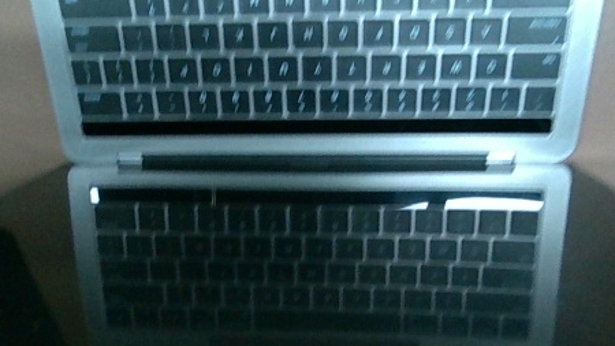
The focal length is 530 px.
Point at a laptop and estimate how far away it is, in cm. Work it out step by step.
Position in the image: (319, 62)
Endpoints: (58, 118), (581, 118)
Apparent size = 581 - 58 = 523 px
Actual size ≈ 30.2 cm
Depth = focal length * actual size / apparent size = 530 * 30.2 / 523 = 30.6 cm
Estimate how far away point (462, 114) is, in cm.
29.6
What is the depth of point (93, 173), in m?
0.329
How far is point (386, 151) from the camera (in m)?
0.308
